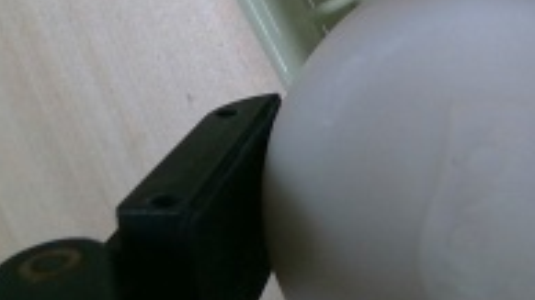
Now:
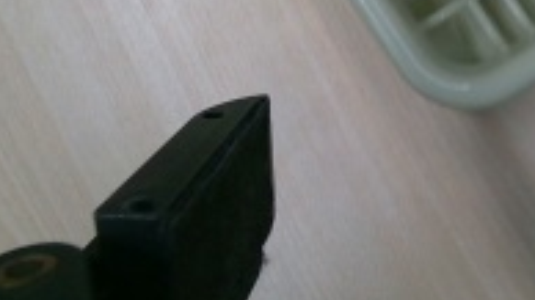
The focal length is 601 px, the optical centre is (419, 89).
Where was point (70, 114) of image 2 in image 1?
hidden
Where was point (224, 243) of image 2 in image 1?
on the gripper
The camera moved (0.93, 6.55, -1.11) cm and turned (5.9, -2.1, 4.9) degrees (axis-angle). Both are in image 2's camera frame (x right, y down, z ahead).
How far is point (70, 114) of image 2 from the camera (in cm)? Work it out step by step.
Same point in image 1: hidden, so can't triangulate
Depth by eye ~ 17.8 cm
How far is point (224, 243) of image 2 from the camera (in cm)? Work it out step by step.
Same point in image 1: it moves with the camera, so can't triangulate
Depth by eye ~ 7.7 cm
